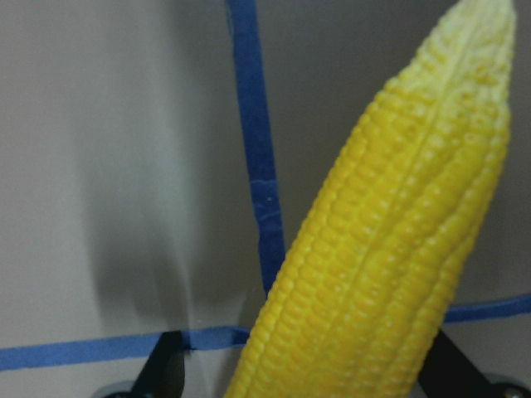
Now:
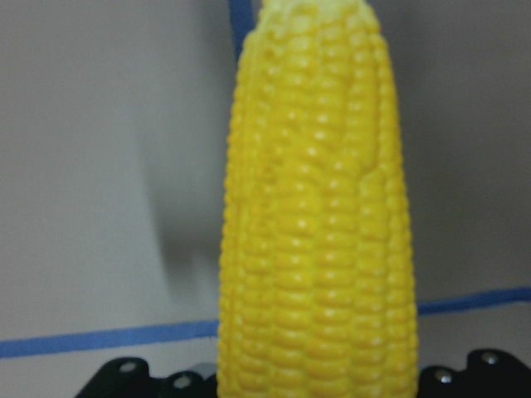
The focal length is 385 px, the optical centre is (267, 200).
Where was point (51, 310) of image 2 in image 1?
[4, 316]
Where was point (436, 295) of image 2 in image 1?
[471, 297]
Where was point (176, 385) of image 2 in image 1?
on the gripper
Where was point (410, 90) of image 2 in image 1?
hidden
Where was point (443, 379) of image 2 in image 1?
on the gripper
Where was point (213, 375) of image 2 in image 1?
on the gripper
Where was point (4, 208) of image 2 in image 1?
out of view
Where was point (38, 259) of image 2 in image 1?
out of view
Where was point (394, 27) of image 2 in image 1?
out of view
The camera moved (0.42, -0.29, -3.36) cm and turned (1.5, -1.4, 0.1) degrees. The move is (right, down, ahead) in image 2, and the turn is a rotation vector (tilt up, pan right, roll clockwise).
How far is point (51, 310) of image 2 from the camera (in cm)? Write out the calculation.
Match in image 1: (4, 316)
Lens distortion: small
Without the rotation = (4, 316) rotated by (-1.5, 1.4, -0.1) degrees = (16, 326)
Disparity in x = 16 - 51 = -35 px
Pixels from centre = 16 - 267 = -251 px
Depth = (focal length * move right - pixels from centre * move ahead) / disparity = (385 * 0.42 - (-251) * (-3.36)) / (-35) = (161.7 - 843.36) / (-35) = -681.66 / (-35) = 19.5 cm
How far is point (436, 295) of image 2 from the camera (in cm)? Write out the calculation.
Match in image 1: (471, 297)
Lens distortion: small
Without the rotation = (471, 297) rotated by (-1.5, 1.4, -0.1) degrees = (485, 309)
Disparity in x = 485 - 436 = 49 px
Pixels from centre = 485 - 267 = 218 px
Depth = (focal length * move right - pixels from centre * move ahead) / disparity = (385 * 0.42 - 218 * (-3.36)) / 49 = (161.7 - (-732.48)) / 49 = 894.18 / 49 = 18.2 cm
